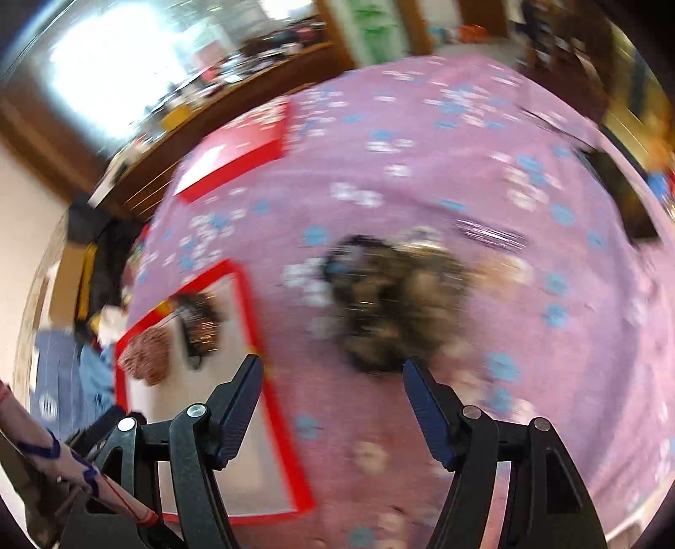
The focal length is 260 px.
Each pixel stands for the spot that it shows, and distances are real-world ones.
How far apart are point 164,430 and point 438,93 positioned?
538 millimetres

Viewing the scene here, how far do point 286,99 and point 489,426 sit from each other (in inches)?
23.88

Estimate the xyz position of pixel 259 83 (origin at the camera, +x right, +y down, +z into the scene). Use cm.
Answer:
(-21.6, -60.9, 55.8)

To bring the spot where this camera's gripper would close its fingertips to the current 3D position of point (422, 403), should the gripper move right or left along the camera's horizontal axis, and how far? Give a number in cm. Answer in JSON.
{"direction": "right", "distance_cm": 3.3}

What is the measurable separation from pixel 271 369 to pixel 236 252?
164 mm

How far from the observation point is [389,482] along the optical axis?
0.154 meters

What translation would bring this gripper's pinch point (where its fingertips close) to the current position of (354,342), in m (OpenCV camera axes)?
(0.013, -0.003, 0.038)

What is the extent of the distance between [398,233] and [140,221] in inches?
51.38

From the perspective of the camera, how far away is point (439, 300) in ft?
0.526

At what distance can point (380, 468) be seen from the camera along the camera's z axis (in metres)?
0.162

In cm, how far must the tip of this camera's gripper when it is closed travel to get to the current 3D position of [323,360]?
9.1

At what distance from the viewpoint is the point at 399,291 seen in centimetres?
17.0

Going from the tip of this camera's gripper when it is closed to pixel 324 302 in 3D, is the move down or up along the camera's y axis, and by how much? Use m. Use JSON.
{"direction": "up", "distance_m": 0.027}

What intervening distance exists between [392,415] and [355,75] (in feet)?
2.155

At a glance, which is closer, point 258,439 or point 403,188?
point 258,439

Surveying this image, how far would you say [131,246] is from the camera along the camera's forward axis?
0.939m

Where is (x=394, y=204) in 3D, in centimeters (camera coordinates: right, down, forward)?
(6.5, -9.2, 25.8)

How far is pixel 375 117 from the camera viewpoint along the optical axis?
1.143 feet

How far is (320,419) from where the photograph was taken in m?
0.195

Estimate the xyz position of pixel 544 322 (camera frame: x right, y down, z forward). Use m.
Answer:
(0.172, 0.025, 0.158)

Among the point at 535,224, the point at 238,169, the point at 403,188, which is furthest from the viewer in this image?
the point at 238,169

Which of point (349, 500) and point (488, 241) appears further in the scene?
point (488, 241)

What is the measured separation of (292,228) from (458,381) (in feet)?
0.774

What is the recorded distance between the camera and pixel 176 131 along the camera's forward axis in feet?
2.012

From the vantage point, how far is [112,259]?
2.672 feet

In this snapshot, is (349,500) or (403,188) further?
(403,188)

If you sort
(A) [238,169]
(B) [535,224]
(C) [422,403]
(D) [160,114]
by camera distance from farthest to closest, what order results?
1. (D) [160,114]
2. (A) [238,169]
3. (B) [535,224]
4. (C) [422,403]
